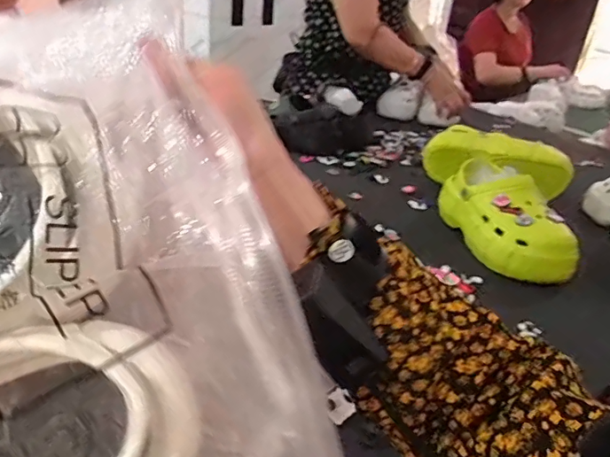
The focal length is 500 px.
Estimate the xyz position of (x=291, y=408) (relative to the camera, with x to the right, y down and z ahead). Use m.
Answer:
(-0.006, 0.075, 0.208)

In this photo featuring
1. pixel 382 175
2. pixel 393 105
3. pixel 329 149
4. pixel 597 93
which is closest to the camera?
pixel 382 175

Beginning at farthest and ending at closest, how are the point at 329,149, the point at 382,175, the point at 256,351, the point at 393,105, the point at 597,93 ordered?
the point at 597,93
the point at 393,105
the point at 329,149
the point at 382,175
the point at 256,351

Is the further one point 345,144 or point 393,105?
point 393,105

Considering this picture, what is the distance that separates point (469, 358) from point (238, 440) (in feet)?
0.536

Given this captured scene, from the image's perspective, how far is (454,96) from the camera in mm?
1461

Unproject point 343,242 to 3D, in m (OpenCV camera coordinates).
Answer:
(0.021, 0.008, 0.278)

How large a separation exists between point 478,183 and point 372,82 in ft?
2.544

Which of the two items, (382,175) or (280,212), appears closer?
(280,212)

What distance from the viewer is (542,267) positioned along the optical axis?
72.9cm

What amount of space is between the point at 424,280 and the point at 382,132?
1.077 metres

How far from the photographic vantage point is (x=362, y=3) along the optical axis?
134.0 centimetres

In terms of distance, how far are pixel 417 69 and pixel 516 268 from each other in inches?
32.67

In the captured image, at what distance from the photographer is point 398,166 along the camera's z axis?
1.167 m

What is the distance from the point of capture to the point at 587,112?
7.564 feet

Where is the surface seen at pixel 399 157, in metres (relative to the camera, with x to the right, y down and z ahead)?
(0.228, -0.173, 1.215)

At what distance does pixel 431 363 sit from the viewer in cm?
28.4

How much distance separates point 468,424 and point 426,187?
0.814 meters

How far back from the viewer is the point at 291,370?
0.210 m

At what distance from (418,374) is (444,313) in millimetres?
43

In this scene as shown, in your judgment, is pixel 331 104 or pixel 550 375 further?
pixel 331 104

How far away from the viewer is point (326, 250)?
0.917 feet

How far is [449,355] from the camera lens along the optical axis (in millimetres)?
289
